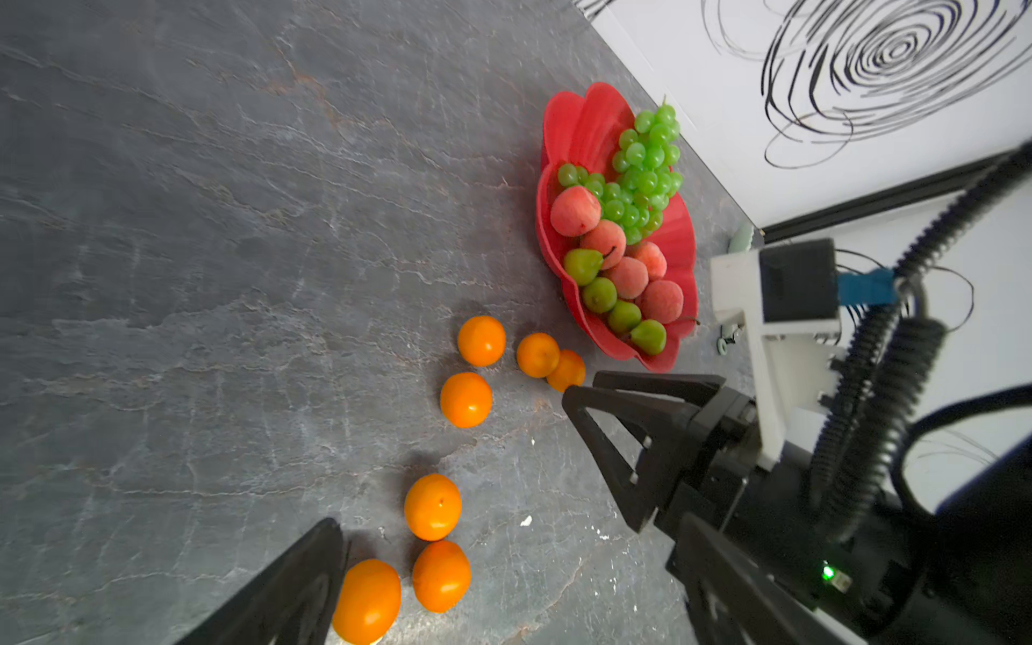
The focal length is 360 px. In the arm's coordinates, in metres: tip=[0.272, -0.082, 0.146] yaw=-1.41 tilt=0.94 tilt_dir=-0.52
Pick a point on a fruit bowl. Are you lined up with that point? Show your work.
Fruit bowl: pixel (586, 122)
Spot straight below the gripper: (348, 467)
Offset right in the image ≈ 0.188 m
Offset up in the image ≈ 0.285 m
Image right, in the arm's axes = (cos(yaw), sin(yaw)) = (cos(-1.41), sin(-1.41)) = (0.160, -0.987)
Image up, in the arm's axes = (-sin(yaw), cos(yaw)) = (0.987, 0.160)
Move = offset right · image right + offset up · image up = 0.188 · (0.160, -0.987) + 0.285 · (0.987, 0.160) = (0.311, -0.140) m
Target = tip + move = (0.272, -0.082) + (0.311, -0.140) = (0.583, -0.222) m
Distance to move = √(0.311² + (-0.140)²) = 0.341 m
Lined up (within 0.02 m)? 0.341 ≥ 0.02, so no
